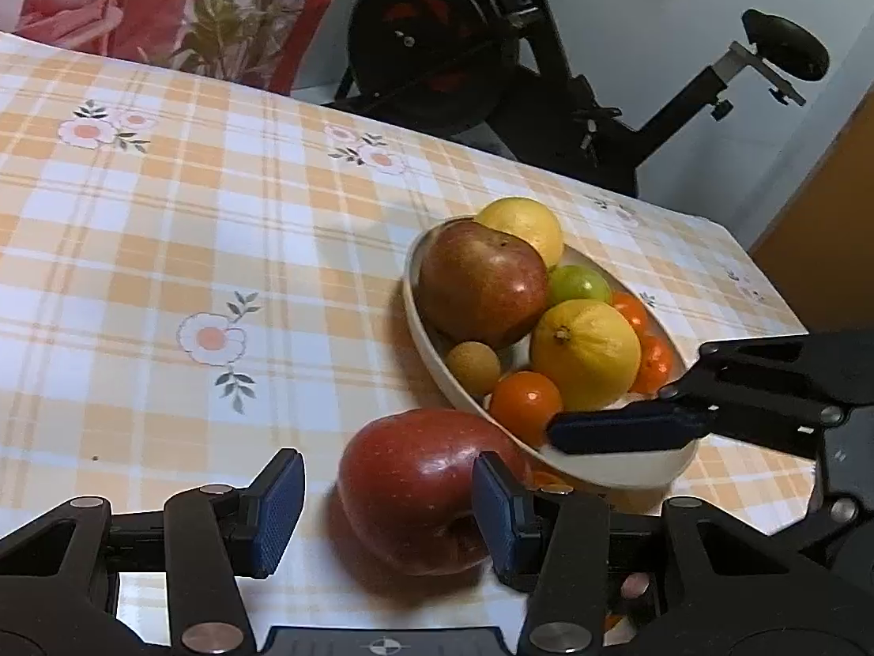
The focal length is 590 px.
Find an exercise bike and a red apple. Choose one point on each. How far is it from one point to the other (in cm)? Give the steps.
Exercise bike: at (435, 33), depth ≈ 130.3 cm
Red apple: at (404, 475), depth ≈ 17.9 cm
Difference across the image ≈ 75.7 cm
Depth difference = 130.3 − 17.9 = 112.4 cm
Straight-line distance = √(difference across the image² + depth difference²) = √(75.7² + 112.4²) = 135.5 cm
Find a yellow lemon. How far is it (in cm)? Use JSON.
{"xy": [585, 343], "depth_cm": 25.9}
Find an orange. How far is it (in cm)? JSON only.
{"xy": [523, 401], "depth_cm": 25.2}
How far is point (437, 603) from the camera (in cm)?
20.5
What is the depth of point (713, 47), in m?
1.206
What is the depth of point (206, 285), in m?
0.274
